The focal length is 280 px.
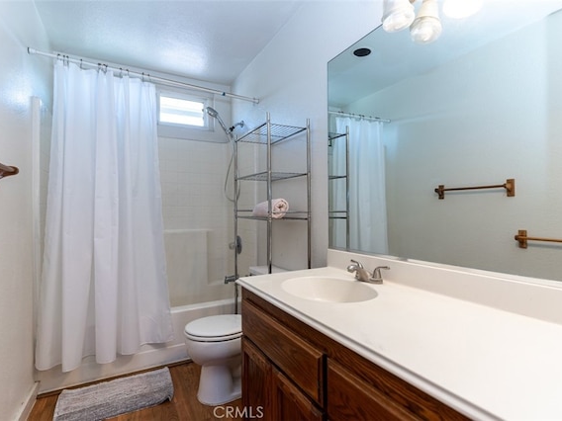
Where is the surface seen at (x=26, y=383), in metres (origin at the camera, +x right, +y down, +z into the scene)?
(-1.41, 0.96, 1.61)

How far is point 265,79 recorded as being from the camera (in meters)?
2.20

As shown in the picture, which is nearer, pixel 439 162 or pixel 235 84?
pixel 439 162

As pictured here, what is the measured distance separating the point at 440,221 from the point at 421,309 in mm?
395

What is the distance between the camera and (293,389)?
2.85ft

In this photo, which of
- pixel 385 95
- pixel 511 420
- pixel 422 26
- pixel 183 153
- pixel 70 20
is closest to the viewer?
pixel 511 420

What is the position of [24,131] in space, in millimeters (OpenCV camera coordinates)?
(-1405, -431, 1591)

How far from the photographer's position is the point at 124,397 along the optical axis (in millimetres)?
1704

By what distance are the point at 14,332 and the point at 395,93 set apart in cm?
213

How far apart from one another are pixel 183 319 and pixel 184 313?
0.15 feet

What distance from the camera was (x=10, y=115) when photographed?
54.3 inches

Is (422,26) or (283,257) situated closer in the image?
(422,26)

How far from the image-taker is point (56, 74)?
181cm

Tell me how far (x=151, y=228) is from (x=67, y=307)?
2.17 ft

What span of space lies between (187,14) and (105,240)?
5.01ft

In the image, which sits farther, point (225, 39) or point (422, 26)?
point (225, 39)

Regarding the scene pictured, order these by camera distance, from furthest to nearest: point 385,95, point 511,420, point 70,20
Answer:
point 70,20
point 385,95
point 511,420

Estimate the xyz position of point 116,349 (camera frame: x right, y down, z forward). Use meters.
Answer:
(-1.09, 0.93, 1.91)

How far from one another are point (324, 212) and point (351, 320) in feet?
2.84

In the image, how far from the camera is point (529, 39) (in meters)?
0.81

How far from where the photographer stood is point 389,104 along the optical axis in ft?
4.12

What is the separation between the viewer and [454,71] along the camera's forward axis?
1013 mm

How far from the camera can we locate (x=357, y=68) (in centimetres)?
137
